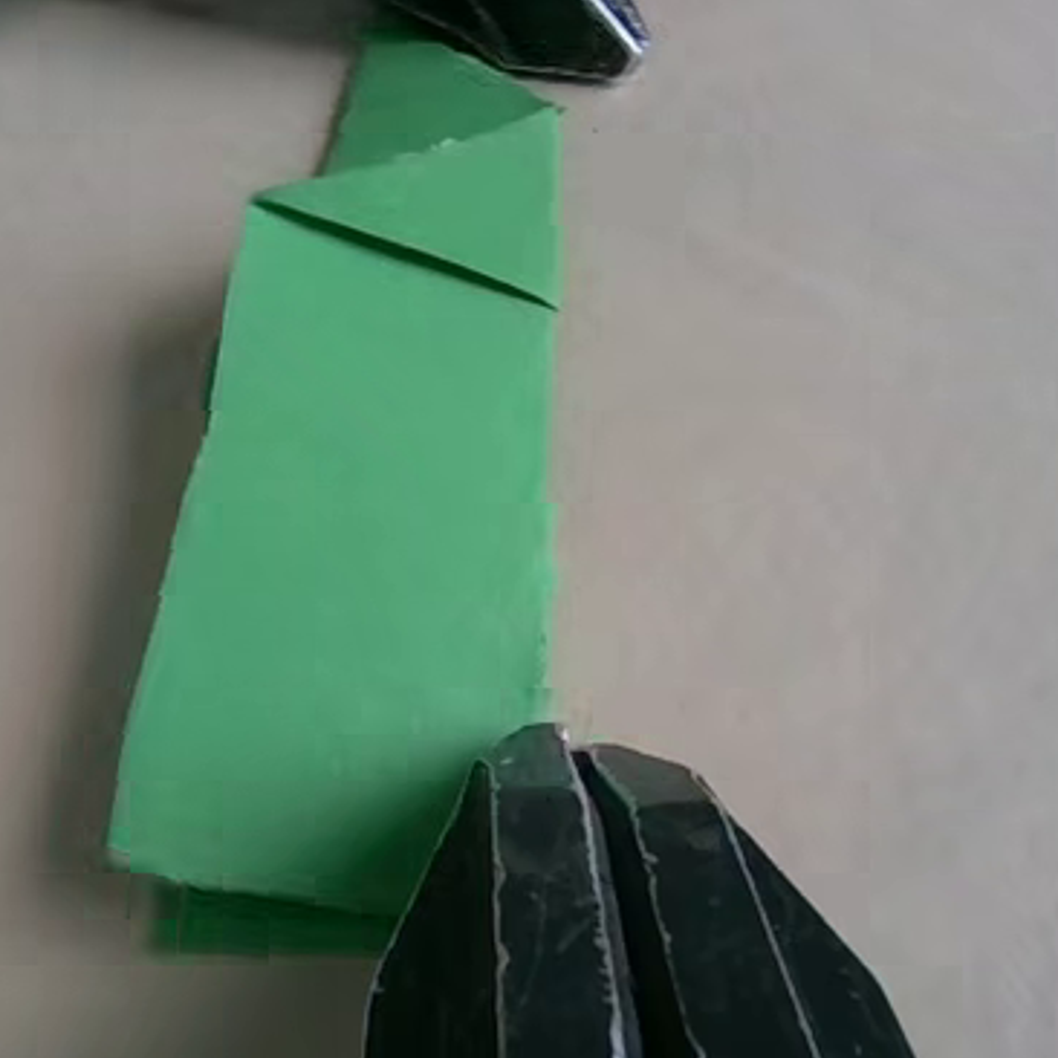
Width of the green sheet at column 357, row 599 please. Measure in cm. Roughly is fine. Answer in JSON.
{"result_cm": 4}
So how far away from us is the green sheet at column 357, row 599 in this picture, in cm? Roughly is fine. Answer in JSON.
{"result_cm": 11}
